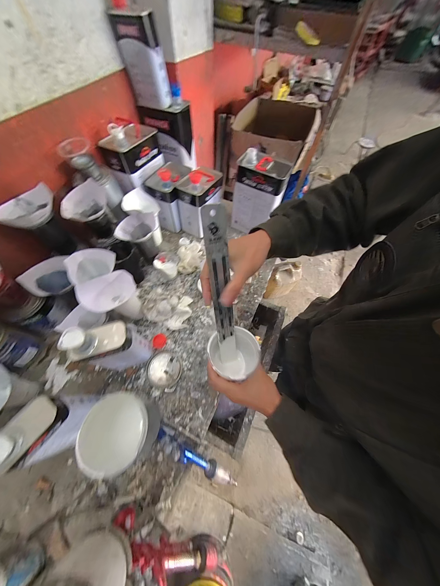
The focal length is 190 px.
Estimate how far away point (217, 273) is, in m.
0.288
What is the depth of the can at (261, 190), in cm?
68.5
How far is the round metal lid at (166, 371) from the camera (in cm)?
52.7
